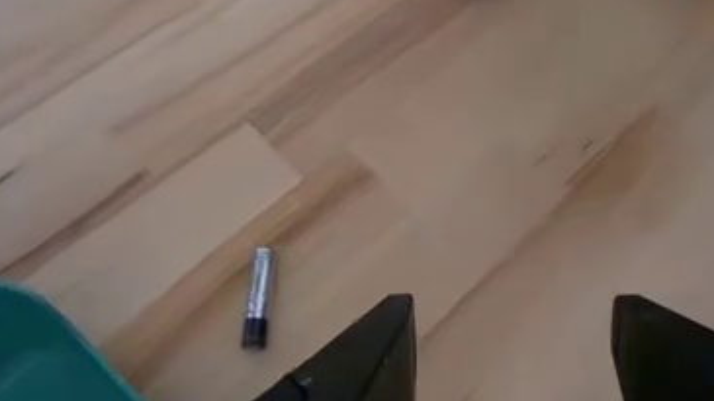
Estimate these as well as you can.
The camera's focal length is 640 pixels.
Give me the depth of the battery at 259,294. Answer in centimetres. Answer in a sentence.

The range from the camera to the battery at 259,294 is 27.9 centimetres.

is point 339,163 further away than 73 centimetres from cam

No

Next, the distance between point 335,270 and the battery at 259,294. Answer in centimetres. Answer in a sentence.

The segment joining point 335,270 and the battery at 259,294 has a length of 3.5 centimetres.

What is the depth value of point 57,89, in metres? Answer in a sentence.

Seen from the camera, point 57,89 lies at a depth of 0.329 metres.

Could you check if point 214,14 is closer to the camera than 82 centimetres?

Yes

